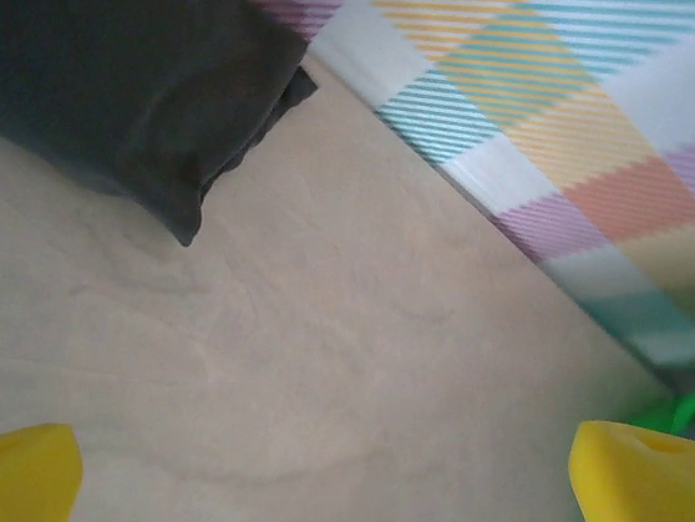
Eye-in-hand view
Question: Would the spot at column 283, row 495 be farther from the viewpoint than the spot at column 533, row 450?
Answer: no

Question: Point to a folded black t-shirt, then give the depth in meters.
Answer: column 116, row 76, 0.293 meters

